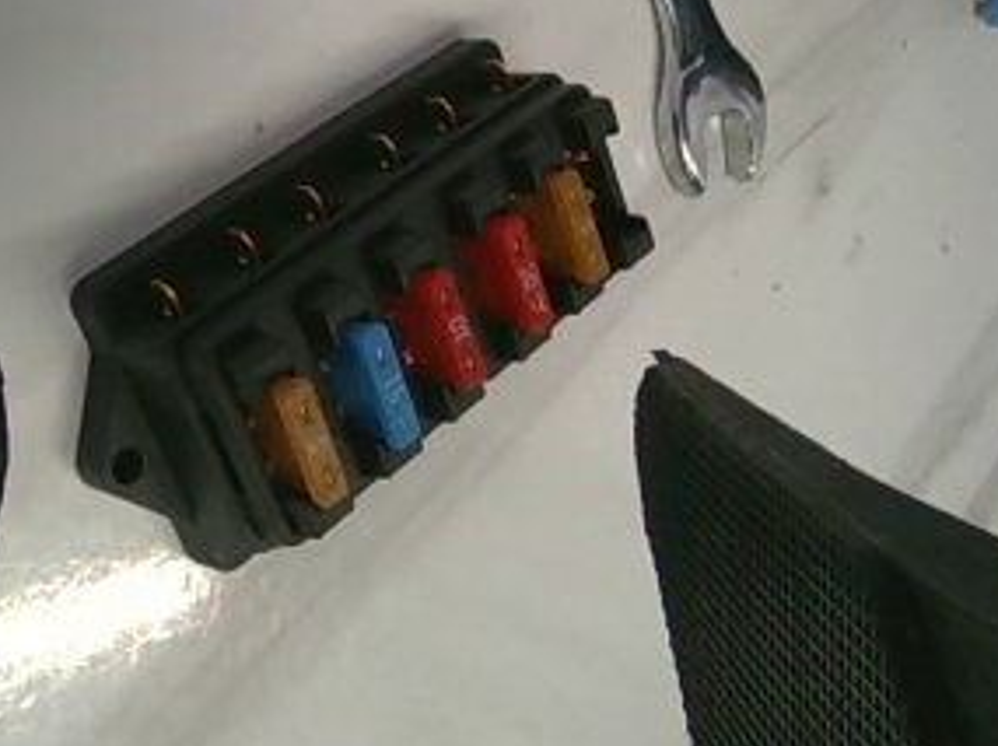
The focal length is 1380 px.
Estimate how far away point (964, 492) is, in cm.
39.4
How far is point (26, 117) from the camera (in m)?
0.20
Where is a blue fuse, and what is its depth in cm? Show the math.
Pixel: (369, 376)
Opposite edges: (353, 323), (393, 450)
Size in pixels = sqrt((393 - 353)**2 + (450 - 323)**2) = 133 px
Real size ~ 2.0 cm
Distance = focal length * real size / size in pixels = 1380 * 2.0 / 133 = 20.8 cm
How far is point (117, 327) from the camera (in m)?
0.20
